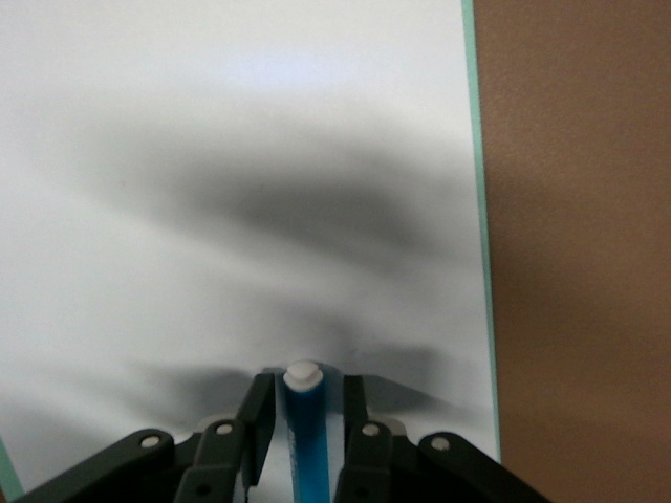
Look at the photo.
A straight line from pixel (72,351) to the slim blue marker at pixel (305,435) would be 10.1 centimeters long.
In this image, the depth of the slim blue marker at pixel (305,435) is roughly 15.9 centimeters.
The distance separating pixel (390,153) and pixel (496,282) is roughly 6.4 centimeters.
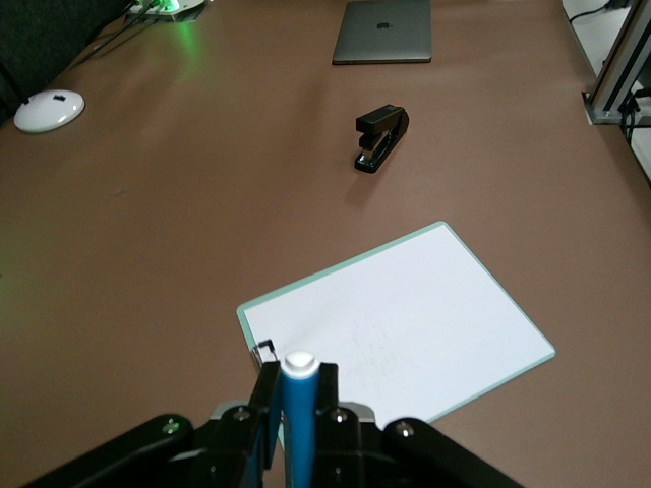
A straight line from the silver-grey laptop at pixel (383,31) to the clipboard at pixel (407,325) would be 74.4 centimeters long.
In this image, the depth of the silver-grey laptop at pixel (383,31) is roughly 91.0 centimeters.
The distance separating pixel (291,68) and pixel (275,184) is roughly 36.7 centimeters.
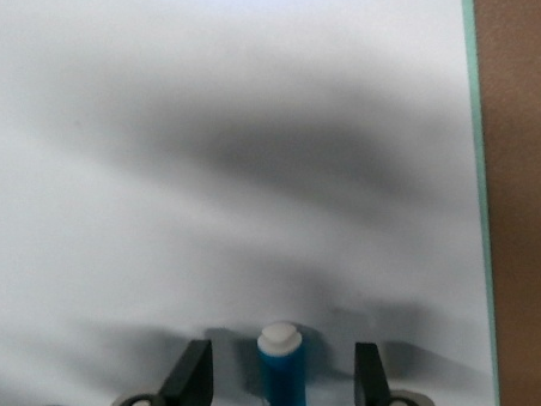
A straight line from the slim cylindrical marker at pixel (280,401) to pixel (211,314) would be 3.9 centimeters long.
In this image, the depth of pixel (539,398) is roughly 16.4 centimeters.
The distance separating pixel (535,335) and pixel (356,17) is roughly 12.7 centimeters.
